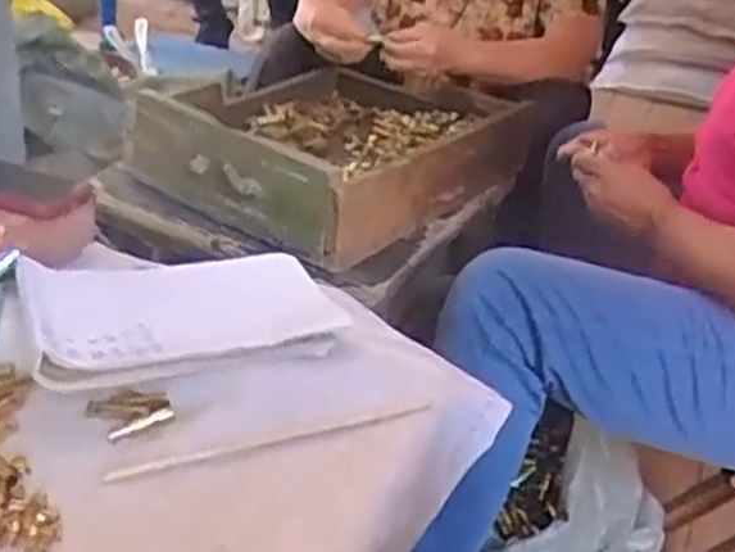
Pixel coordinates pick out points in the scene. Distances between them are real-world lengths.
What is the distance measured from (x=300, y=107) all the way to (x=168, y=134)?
30.2 centimetres

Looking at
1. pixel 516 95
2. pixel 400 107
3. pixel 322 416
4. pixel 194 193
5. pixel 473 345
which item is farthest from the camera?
pixel 400 107

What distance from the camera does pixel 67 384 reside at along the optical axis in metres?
0.52

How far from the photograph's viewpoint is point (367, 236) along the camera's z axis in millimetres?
988

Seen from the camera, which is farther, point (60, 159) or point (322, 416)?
point (60, 159)

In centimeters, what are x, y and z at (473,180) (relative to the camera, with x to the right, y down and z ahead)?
(14.3, -12.8, 121.4)

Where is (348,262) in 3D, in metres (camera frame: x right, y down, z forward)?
(-0.021, -0.015, 0.977)

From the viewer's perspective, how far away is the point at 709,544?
1229 millimetres

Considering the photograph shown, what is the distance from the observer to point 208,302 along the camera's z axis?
23.83 inches

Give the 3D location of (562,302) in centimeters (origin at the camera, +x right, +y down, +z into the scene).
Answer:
(19.3, 2.6, 90.2)

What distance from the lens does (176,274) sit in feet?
2.12

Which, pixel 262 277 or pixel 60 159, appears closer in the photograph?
pixel 262 277

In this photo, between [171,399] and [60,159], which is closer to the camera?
[171,399]

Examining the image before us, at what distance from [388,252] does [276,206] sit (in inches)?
5.50

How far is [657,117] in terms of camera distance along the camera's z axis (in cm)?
276.9

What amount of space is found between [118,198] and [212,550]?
2.445 ft

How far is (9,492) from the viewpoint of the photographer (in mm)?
476

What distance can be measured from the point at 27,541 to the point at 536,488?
0.86 metres

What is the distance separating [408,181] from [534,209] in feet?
1.22

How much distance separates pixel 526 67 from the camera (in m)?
1.33

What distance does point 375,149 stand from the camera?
1.23 meters

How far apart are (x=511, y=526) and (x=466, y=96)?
23.50 inches

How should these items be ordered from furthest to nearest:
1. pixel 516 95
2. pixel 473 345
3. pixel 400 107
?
pixel 400 107 > pixel 516 95 > pixel 473 345
